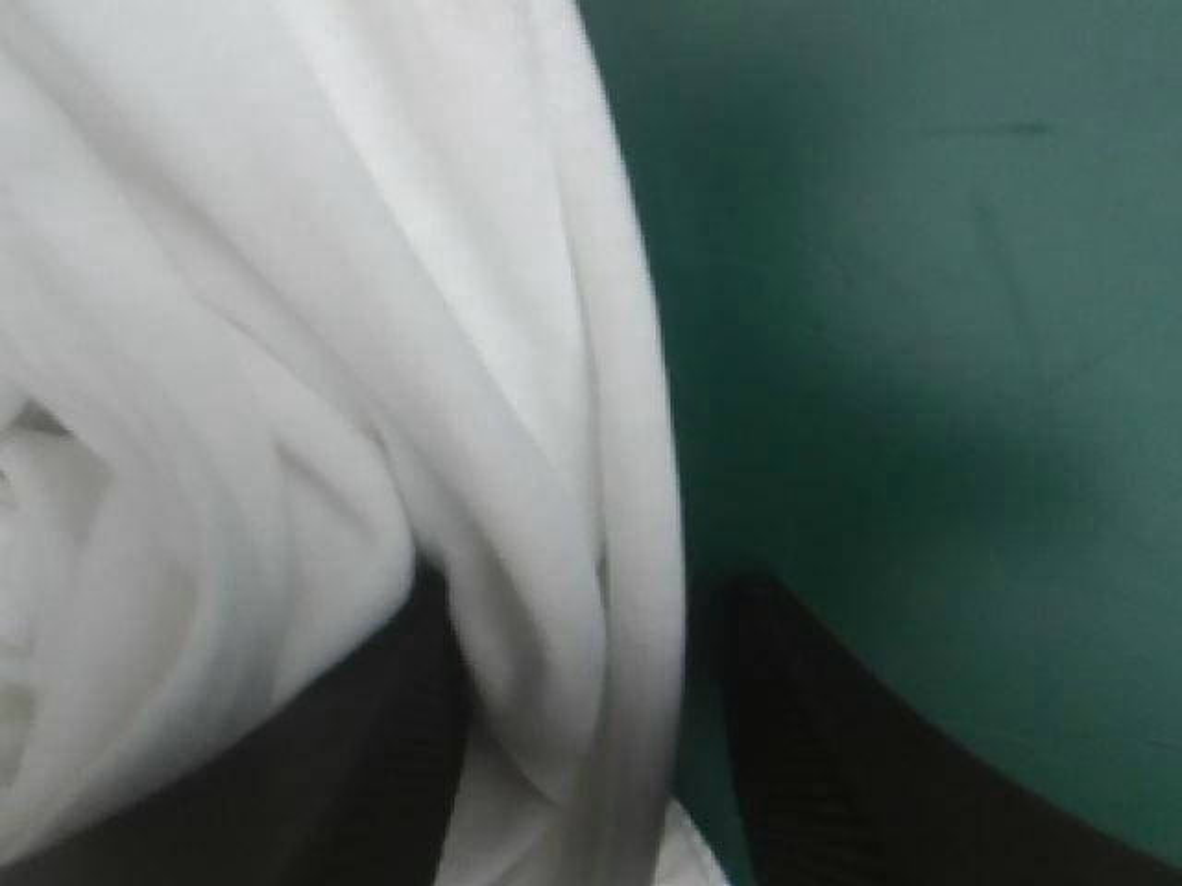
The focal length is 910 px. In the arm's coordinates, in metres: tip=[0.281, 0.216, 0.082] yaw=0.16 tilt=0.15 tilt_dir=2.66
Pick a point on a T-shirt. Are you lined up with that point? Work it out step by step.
T-shirt: at (279, 370)
Where the gripper would land: (598, 639)
Gap right in the image ≈ -0.040 m
Gap up in the image ≈ 0.036 m
Image right, in the arm's axes = (cos(yaw), sin(yaw)) = (cos(0.16), sin(0.16)) = (0.987, 0.159)
Image up, in the arm's axes = (-sin(yaw), cos(yaw)) = (-0.159, 0.987)
Move = gap right * image right + gap up * image up = -0.040 * (0.987, 0.159) + 0.036 * (-0.159, 0.987) = (-0.045, 0.029) m
Target = tip + move = (0.281, 0.216) + (-0.045, 0.029) = (0.236, 0.245) m
Distance to move = sqrt((-0.045)^2 + 0.029^2) = 0.054 m
Lined up (within 0.02 m)? 0.054 >= 0.02, so no
